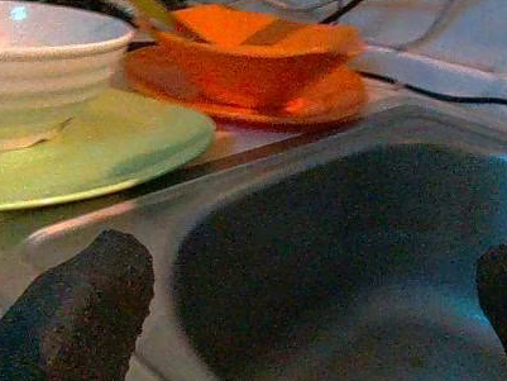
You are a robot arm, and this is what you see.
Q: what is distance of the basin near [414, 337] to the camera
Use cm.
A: 43.6 cm
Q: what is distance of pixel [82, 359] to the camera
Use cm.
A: 6.9 cm
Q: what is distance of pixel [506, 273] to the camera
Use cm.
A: 8.9 cm
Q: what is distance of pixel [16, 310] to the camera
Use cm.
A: 7.3 cm
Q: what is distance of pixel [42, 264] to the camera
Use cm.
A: 21.1 cm
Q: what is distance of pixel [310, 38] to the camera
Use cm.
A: 48.5 cm
